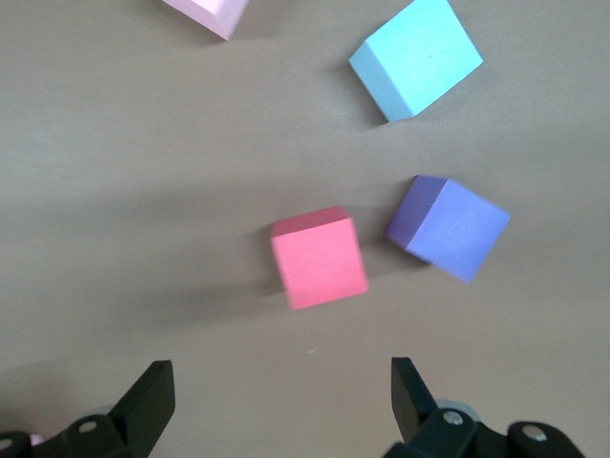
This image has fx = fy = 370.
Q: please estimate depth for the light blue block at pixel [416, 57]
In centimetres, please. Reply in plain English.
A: From the lens, the light blue block at pixel [416, 57] is about 24.6 centimetres away.
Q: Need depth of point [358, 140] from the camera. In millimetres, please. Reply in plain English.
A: Along the camera's viewing axis, point [358, 140] is 313 millimetres out.
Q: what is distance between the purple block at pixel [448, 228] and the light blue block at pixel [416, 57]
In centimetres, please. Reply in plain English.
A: From the purple block at pixel [448, 228] to the light blue block at pixel [416, 57] it is 12.2 centimetres.
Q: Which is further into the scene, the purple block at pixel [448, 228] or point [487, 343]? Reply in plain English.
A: Seen from the camera, of the purple block at pixel [448, 228] and point [487, 343] the further one is point [487, 343].
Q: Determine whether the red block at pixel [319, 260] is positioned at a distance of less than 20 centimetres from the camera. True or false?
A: False
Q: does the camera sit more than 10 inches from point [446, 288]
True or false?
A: True
